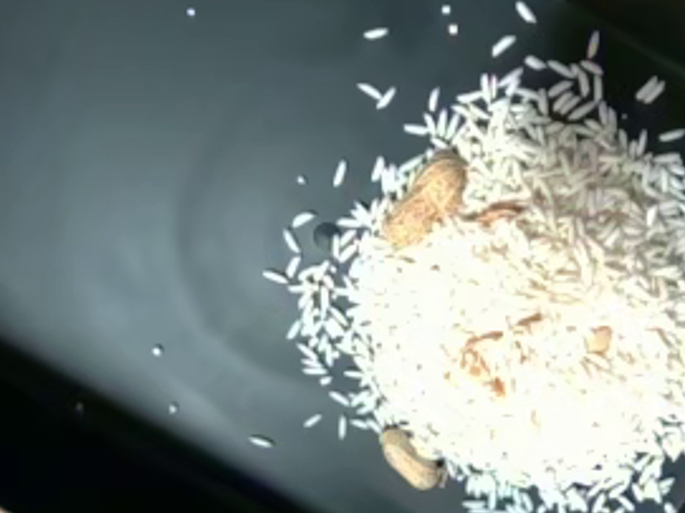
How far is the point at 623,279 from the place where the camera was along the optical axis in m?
0.204

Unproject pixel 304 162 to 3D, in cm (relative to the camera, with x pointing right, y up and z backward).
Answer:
(-0.9, 2.4, -22.0)

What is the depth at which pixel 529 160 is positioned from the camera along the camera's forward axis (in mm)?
206

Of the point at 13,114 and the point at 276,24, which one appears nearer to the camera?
the point at 276,24

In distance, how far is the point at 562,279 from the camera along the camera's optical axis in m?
0.206

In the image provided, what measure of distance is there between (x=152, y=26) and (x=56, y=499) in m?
0.125

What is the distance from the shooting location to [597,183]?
203mm

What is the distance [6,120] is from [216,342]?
0.083 metres

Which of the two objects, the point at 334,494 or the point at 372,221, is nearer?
the point at 372,221

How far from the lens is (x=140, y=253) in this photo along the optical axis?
235 millimetres

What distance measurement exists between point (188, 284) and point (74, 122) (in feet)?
0.173

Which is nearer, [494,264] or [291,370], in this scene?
[494,264]

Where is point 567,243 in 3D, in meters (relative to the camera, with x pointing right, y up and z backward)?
(0.058, 0.003, -0.205)

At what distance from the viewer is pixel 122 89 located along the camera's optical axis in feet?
0.743

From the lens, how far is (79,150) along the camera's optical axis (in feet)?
0.763

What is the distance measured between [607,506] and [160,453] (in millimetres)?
131

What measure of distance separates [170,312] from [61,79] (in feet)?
0.224

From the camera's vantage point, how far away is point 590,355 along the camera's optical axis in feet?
0.681

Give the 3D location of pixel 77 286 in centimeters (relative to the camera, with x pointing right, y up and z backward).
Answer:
(-7.4, -0.9, -24.1)

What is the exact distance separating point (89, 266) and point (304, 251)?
6.2cm

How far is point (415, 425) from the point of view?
227 mm
